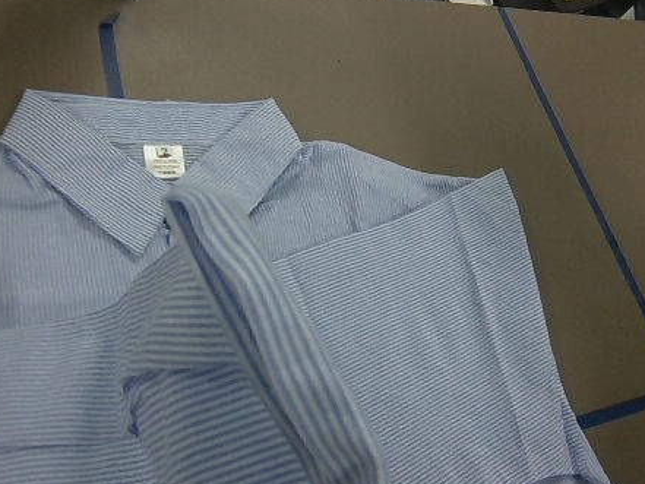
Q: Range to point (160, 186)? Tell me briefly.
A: I'd estimate 43.7 centimeters.
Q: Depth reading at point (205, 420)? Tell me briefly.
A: Around 22.7 centimeters.
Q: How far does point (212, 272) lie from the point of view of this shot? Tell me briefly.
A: Depth: 20.3 centimeters.
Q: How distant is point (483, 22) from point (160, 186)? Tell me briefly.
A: Close to 39.6 centimeters.
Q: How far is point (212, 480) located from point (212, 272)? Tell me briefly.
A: They're about 7.1 centimeters apart.
